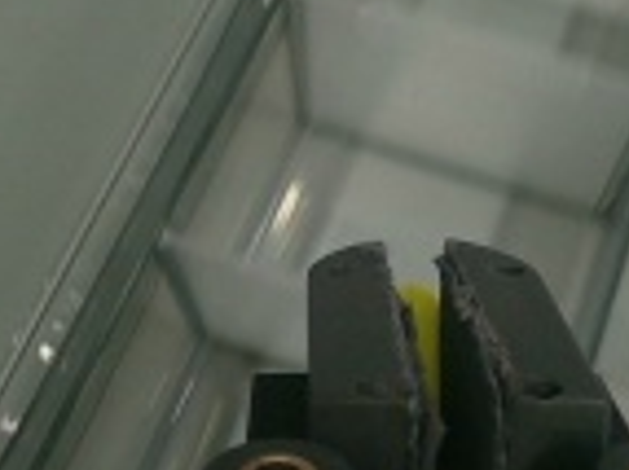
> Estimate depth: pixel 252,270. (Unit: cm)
About 13.8 cm.
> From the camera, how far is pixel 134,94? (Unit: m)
About 0.196 m from the camera.
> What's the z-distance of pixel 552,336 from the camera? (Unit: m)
About 0.088 m.
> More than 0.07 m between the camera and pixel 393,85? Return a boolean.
true
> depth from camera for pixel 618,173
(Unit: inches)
About 6.6 in.
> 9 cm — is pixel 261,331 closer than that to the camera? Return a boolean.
false
